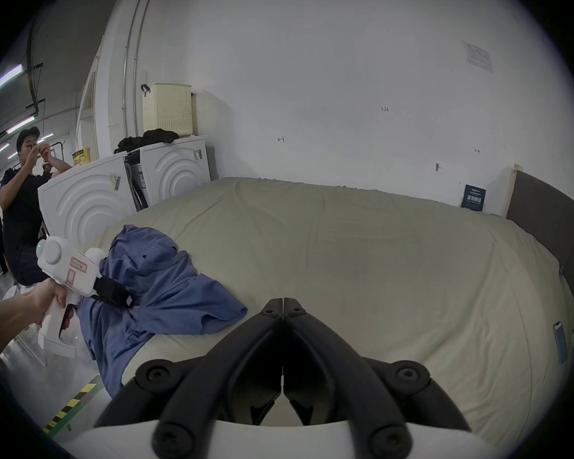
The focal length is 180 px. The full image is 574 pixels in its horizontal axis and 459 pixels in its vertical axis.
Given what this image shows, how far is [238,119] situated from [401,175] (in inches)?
45.86

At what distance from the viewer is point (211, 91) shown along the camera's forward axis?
1116 mm

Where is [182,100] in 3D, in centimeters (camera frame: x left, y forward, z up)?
(84.4, 107.2, 104.2)

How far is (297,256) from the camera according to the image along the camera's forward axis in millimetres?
425

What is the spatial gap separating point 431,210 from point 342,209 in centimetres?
45.8

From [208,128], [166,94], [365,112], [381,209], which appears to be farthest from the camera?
[208,128]

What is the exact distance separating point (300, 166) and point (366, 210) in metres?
0.619

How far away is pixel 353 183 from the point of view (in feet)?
3.416

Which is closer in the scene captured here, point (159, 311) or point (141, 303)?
point (159, 311)

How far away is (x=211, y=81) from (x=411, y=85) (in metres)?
1.444

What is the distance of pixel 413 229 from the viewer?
20.35 inches

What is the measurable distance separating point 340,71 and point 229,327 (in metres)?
1.240

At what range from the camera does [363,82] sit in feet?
2.416

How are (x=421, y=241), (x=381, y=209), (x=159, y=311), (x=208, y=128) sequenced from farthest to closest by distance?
1. (x=208, y=128)
2. (x=381, y=209)
3. (x=421, y=241)
4. (x=159, y=311)

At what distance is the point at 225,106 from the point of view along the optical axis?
114.5 cm

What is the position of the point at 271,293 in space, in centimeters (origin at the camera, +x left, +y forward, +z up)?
(2.9, 33.1, -12.1)

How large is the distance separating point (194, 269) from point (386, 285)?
427mm

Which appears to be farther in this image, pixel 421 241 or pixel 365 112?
pixel 365 112

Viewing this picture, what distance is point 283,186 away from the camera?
99.6 cm

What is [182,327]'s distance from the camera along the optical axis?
0.803 feet

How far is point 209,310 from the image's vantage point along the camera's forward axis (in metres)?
0.285

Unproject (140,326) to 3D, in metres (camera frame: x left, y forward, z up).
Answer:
(0.266, 0.231, -0.180)

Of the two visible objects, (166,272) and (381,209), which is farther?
(381,209)
